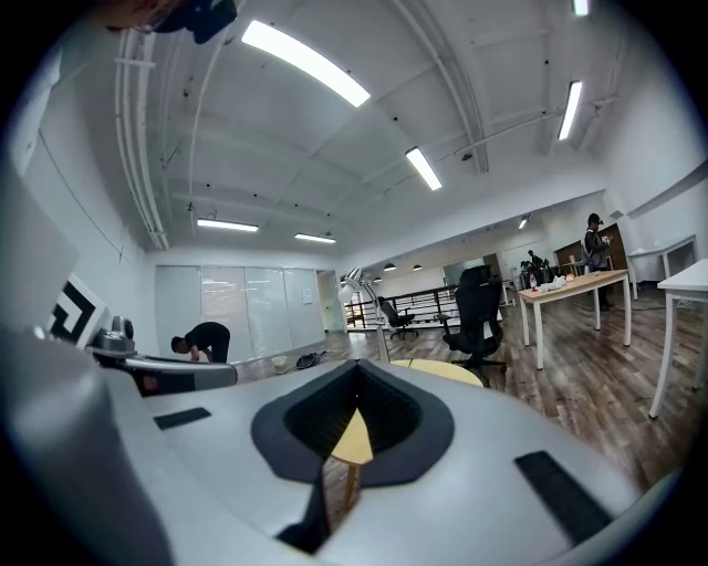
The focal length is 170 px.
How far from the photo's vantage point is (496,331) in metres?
1.269

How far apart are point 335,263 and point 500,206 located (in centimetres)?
530.7

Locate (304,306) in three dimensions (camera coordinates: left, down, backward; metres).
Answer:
(1.541, 0.842, -4.913)

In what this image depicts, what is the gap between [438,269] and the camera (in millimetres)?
6069

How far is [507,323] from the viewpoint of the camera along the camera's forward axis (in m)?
2.676

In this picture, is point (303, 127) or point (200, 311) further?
point (200, 311)

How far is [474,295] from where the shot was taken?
128.6 centimetres

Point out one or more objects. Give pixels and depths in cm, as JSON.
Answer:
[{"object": "lamp", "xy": [351, 281], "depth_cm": 55.0}]

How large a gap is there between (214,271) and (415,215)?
5306 millimetres

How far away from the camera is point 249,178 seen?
2768 millimetres

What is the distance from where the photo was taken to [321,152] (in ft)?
8.541

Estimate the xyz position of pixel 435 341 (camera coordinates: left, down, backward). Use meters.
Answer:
(-1.572, 1.220, -2.987)

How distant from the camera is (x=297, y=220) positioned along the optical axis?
4.466m

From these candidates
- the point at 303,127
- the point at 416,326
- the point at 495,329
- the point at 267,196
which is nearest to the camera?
the point at 495,329

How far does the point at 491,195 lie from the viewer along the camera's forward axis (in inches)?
111.79

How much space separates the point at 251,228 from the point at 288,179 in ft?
4.242

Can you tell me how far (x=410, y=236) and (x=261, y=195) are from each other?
12.674ft

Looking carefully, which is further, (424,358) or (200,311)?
(200,311)
